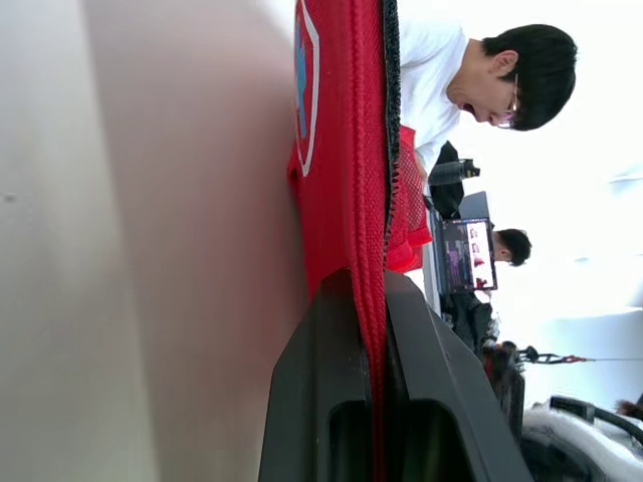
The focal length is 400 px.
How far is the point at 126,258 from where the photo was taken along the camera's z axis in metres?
0.095

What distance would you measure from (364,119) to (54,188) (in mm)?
67

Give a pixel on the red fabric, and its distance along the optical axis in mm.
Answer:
(347, 131), 65 mm

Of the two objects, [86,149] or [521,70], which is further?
[521,70]

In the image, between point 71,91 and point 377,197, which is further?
point 71,91

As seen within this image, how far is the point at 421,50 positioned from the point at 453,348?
3.099 ft

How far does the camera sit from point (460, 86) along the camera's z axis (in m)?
0.930

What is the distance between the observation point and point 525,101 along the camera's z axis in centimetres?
88.3

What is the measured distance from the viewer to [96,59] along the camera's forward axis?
0.098 metres

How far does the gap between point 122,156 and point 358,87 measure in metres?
0.067

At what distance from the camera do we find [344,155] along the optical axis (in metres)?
0.066

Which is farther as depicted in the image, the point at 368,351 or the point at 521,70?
the point at 521,70

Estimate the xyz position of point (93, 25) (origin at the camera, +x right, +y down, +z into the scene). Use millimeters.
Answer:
(-58, -55, 99)

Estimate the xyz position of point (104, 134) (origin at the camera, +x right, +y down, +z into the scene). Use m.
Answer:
(-0.054, -0.027, 0.097)

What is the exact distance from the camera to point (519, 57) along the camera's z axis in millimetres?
866

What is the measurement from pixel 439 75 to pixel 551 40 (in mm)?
237

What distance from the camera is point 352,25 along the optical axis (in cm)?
6.5

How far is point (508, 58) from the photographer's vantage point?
0.876 metres
